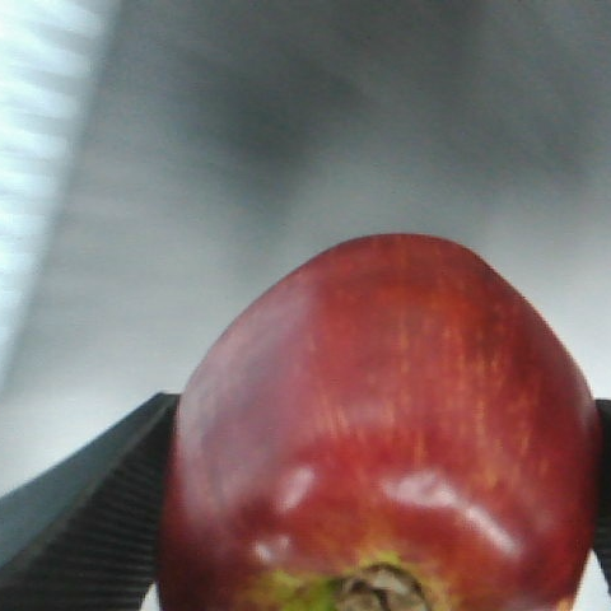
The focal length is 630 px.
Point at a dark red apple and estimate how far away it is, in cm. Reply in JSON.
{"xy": [386, 446], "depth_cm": 8.3}
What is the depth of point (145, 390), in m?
0.275
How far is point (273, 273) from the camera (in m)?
0.267
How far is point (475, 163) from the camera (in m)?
0.255
